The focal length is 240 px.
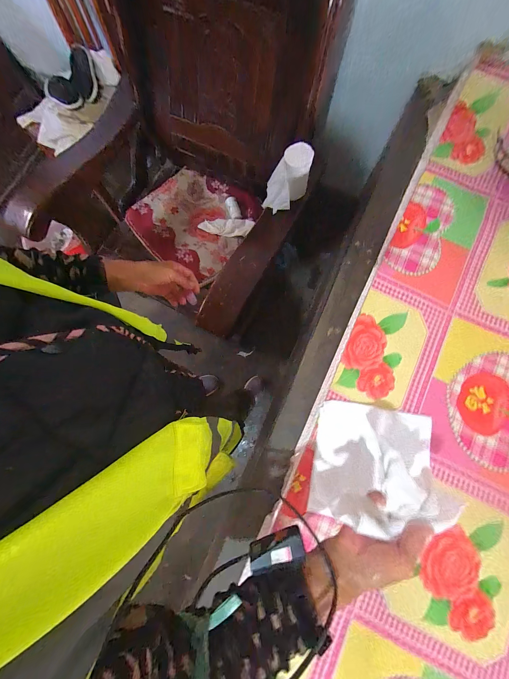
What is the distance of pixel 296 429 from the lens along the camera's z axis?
0.50 metres

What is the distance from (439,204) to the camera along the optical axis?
583mm

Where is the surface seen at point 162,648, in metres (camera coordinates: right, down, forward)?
(-0.079, 0.266, 0.210)

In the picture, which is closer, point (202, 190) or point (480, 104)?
point (480, 104)

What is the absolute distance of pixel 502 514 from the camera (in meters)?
0.47

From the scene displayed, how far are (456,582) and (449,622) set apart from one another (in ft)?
0.21

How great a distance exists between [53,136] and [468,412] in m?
1.76

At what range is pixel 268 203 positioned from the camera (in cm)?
76.6

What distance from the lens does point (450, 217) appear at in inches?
22.74

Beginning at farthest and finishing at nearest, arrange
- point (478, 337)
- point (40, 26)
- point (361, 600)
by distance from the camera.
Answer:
point (40, 26) > point (478, 337) > point (361, 600)

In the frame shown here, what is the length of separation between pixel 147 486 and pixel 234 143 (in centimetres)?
109.1

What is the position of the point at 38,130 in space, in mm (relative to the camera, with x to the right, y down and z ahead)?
(-938, -905, 1057)

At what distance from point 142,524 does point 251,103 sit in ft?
3.29

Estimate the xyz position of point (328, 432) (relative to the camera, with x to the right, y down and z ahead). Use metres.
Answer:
(0.152, 0.191, 0.497)

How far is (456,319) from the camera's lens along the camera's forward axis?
0.54m

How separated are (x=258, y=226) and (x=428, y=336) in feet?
1.84

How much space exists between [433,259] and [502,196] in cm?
24.5

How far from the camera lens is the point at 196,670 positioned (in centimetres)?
21.6

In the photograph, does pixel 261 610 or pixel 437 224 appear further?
pixel 437 224

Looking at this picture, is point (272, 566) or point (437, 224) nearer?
point (272, 566)

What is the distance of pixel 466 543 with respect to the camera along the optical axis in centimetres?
45.8

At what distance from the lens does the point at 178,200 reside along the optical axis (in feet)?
3.50

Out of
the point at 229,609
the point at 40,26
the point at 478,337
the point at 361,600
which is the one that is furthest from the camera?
the point at 40,26
